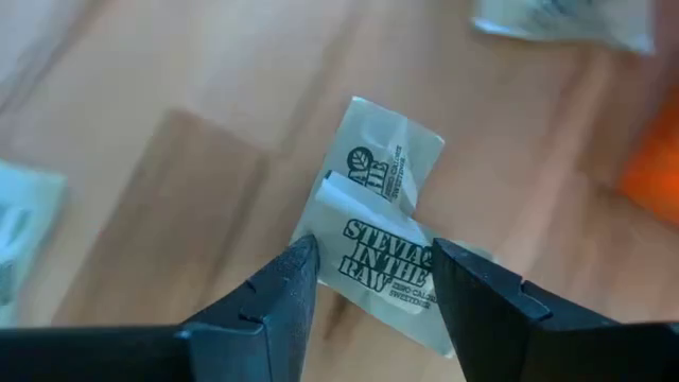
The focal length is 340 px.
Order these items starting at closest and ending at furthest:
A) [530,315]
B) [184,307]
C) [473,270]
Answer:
[530,315]
[473,270]
[184,307]

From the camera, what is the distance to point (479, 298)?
7.6cm

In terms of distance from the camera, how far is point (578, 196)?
0.121 m

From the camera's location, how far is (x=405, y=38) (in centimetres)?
12.1

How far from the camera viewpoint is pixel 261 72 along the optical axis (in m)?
0.117

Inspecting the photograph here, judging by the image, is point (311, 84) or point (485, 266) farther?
point (311, 84)

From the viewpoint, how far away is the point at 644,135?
121 millimetres

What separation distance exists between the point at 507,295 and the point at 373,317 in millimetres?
55

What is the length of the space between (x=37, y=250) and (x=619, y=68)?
209mm

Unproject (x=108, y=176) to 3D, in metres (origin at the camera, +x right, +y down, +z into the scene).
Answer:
(-0.077, -0.005, 0.111)

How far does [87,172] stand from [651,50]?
202mm

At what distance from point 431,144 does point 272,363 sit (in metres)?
0.084

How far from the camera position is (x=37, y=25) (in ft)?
0.372

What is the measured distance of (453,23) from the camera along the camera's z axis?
12.2 centimetres

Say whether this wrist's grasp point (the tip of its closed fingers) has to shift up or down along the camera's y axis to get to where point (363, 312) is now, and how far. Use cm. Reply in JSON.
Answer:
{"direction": "down", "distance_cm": 2.1}

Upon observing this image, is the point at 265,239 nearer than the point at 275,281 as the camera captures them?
No

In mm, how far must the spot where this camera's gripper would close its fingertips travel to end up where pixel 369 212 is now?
13

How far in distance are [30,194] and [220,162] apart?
6.0 cm

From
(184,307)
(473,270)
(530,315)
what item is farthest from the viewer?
(184,307)

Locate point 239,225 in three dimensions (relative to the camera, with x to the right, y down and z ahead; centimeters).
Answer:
(-3.5, 1.0, 11.3)

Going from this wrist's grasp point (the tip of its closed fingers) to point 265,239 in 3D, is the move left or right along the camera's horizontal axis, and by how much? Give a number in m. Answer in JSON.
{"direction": "left", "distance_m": 0.036}

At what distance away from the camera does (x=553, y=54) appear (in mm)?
124

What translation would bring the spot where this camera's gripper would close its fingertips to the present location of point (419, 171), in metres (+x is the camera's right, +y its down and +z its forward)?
(0.015, -0.026, 0.007)

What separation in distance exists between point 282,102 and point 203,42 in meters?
0.034

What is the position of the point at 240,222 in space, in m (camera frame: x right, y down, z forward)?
(-0.034, 0.009, 0.113)

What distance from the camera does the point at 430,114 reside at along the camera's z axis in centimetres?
12.0
